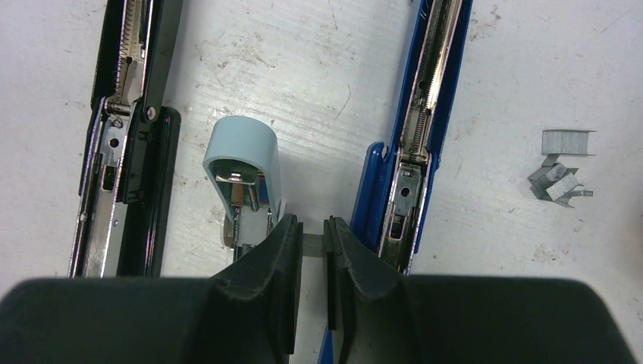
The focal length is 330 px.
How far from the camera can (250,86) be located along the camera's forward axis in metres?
0.168

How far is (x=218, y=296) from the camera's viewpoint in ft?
0.127

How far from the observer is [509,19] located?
16.8cm

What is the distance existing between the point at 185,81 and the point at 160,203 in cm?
6.3

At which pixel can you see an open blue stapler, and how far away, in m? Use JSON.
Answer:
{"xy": [425, 136], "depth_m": 0.146}

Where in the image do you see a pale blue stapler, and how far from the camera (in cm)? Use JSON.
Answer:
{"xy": [246, 171], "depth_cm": 11.2}

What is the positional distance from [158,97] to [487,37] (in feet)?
0.546

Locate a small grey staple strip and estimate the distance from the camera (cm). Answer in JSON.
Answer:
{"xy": [312, 244], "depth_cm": 14.5}

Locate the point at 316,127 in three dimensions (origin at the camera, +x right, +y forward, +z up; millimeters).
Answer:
(-1, 169, 28)

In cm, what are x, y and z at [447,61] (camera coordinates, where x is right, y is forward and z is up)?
(5.7, 14.5, 5.3)

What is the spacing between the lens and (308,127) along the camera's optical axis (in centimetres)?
16.9

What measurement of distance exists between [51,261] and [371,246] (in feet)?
0.544

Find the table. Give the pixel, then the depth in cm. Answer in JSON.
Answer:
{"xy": [561, 163], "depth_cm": 17.0}

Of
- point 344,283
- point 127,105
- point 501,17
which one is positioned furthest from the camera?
point 501,17

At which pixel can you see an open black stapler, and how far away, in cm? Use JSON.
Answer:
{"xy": [129, 114], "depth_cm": 14.3}

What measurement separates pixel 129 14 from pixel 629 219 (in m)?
0.266

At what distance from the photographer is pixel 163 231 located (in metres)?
0.169

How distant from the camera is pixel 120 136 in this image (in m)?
0.142

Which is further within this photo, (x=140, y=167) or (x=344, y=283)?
(x=140, y=167)

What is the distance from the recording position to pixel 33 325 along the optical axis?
30 millimetres

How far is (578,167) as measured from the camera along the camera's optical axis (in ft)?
0.543
